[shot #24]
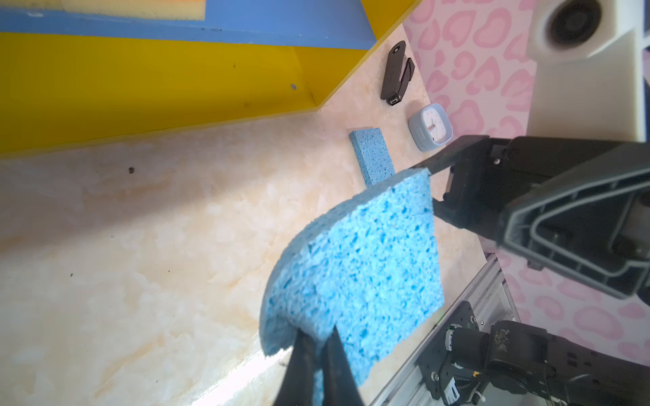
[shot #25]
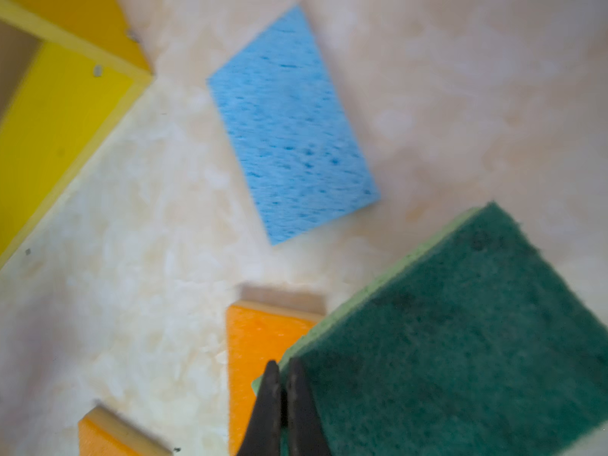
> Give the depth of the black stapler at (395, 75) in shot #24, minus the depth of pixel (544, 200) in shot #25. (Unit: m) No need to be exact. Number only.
0.35
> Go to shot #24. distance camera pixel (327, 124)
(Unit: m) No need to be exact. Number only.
0.40
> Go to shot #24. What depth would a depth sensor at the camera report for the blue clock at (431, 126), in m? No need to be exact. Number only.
0.51
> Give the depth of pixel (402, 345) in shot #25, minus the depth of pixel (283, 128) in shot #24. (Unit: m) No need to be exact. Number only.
-0.26
